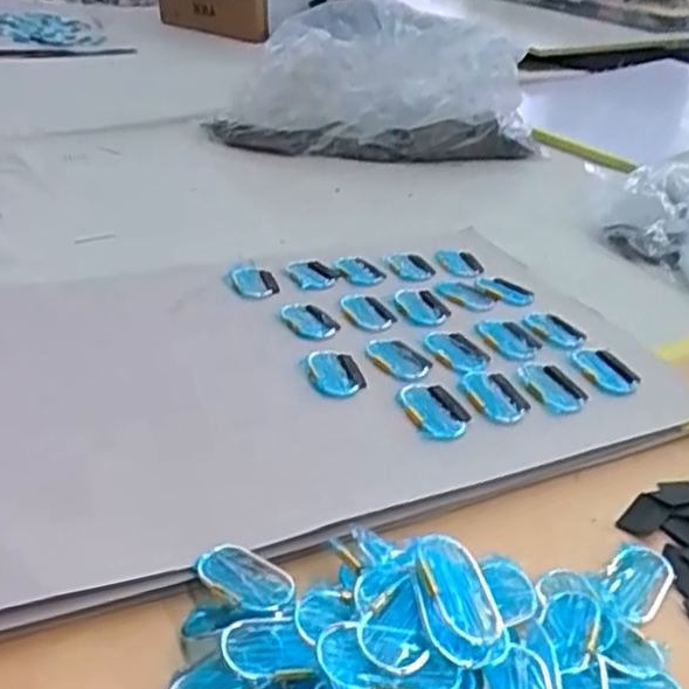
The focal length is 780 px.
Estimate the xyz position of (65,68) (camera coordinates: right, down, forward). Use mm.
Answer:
(-564, -559, 1574)

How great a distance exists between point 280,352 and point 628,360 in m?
0.297

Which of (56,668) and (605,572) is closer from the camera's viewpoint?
(56,668)

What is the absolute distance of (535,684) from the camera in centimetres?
33.7

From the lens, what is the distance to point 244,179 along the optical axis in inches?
39.25

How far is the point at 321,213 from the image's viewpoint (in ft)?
3.197

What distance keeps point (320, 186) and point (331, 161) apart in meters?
0.090

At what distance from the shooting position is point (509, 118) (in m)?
1.078

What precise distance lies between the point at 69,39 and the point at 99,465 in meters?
1.124

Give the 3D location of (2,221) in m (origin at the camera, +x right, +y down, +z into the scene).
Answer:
(-0.383, -0.138, 0.875)

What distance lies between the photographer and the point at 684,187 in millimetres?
844

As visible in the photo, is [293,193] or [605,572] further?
[293,193]

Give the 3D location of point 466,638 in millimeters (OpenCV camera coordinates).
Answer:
(51, 122, 327)

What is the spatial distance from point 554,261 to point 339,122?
1.170ft

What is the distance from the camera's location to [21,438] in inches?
29.81

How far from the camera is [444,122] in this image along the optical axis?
3.382 ft

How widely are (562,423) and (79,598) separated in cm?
34.1

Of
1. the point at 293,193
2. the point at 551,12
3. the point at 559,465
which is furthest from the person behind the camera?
the point at 551,12

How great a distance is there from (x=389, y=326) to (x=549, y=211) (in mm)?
337

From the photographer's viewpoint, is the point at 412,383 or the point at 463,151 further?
the point at 463,151

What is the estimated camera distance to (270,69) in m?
1.096

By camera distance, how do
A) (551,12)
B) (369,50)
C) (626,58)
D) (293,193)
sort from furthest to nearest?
(551,12) → (626,58) → (369,50) → (293,193)

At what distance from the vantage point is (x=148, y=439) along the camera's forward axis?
767 mm
